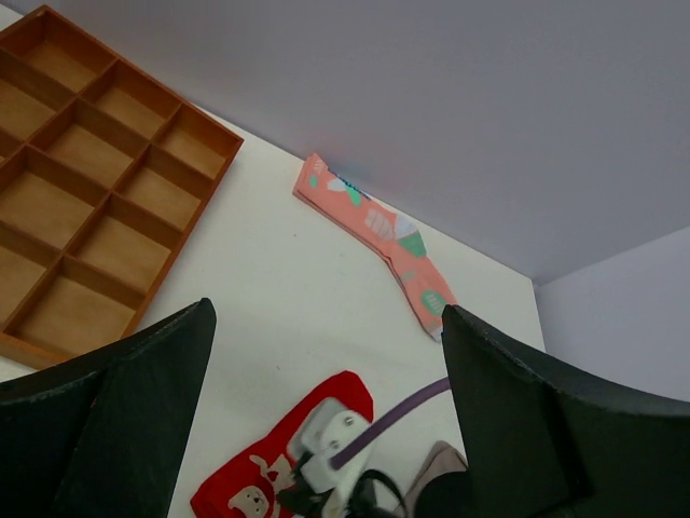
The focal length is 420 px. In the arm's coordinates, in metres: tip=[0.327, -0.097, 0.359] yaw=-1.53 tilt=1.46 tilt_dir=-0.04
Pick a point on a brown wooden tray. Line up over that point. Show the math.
Brown wooden tray: pixel (113, 166)
Going straight down, the gripper lands at: (115, 437)
Gap right in the image ≈ -0.083 m
Gap up in the image ≈ 0.287 m
Image right, in the arm's axes = (cos(yaw), sin(yaw)) = (cos(-1.53), sin(-1.53)) = (0.041, -0.999)
Image up, in the arm's axes = (-sin(yaw), cos(yaw)) = (0.999, 0.041)
Move = gap right × image right + gap up × image up = -0.083 × (0.041, -0.999) + 0.287 × (0.999, 0.041) = (0.283, 0.095) m
Target = tip + move = (0.327, -0.097) + (0.283, 0.095) = (0.610, -0.002) m
Length of the move = √(0.283² + 0.095²) = 0.299 m
Lined up before moving (within 0.02 m)? 0.299 ≥ 0.02, so no
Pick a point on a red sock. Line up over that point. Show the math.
Red sock: pixel (243, 488)
Going straight down, the gripper lands at: (115, 437)
Gap right in the image ≈ 0.131 m
Gap up in the image ≈ -0.035 m
Image right, in the arm's axes = (cos(yaw), sin(yaw)) = (cos(-1.53), sin(-1.53)) = (0.041, -0.999)
Image up, in the arm's axes = (-sin(yaw), cos(yaw)) = (0.999, 0.041)
Move = gap right × image right + gap up × image up = 0.131 × (0.041, -0.999) + (-0.035) × (0.999, 0.041) = (-0.030, -0.132) m
Target = tip + move = (0.327, -0.097) + (-0.030, -0.132) = (0.297, -0.229) m
Length of the move = √((-0.030)² + (-0.132)²) = 0.135 m
Lined up before moving (within 0.02 m)? 0.135 ≥ 0.02, so no
